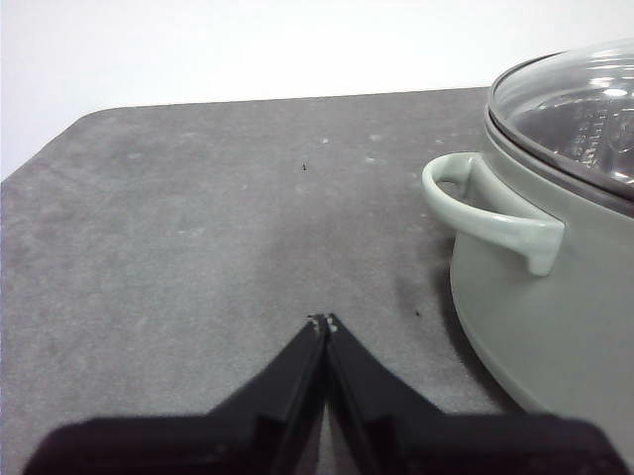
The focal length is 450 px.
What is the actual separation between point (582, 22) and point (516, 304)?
69.2cm

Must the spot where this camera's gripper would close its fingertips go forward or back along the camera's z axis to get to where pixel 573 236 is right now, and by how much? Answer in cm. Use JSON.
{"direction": "forward", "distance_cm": 3.6}

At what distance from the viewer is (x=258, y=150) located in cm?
55.5

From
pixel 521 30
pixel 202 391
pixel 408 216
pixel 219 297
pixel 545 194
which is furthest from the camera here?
pixel 521 30

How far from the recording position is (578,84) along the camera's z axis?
278 millimetres

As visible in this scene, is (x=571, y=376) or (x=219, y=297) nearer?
(x=571, y=376)

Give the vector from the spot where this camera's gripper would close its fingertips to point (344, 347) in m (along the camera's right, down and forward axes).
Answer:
(0.005, -0.001, -0.026)

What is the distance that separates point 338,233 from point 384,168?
0.456 ft

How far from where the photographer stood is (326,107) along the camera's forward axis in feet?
2.258

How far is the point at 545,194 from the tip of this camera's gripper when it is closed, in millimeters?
106

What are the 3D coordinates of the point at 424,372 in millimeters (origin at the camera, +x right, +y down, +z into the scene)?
(58, 78, 261)

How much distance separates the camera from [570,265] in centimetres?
17.5

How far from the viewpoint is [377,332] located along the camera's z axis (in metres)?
0.290

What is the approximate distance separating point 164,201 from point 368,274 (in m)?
0.233

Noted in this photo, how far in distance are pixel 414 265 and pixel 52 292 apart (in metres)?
0.274

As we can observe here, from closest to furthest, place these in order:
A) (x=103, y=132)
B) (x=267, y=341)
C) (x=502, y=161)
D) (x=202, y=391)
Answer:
(x=502, y=161) → (x=202, y=391) → (x=267, y=341) → (x=103, y=132)

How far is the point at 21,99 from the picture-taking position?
0.716 m

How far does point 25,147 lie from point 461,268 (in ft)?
2.477

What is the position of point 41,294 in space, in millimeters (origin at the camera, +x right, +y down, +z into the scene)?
(-212, 42, 338)

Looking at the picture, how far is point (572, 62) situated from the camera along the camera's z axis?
275 mm

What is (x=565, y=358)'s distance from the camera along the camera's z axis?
0.191 metres

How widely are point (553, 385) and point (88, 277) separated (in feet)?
1.065

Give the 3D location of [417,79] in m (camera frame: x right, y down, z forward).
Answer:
(0.151, -0.258, 0.734)

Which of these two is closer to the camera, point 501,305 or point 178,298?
point 501,305

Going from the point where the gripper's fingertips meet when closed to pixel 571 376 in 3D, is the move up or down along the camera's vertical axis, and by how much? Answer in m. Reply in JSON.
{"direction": "down", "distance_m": 0.032}

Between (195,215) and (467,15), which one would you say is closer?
(195,215)

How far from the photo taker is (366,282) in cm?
33.2
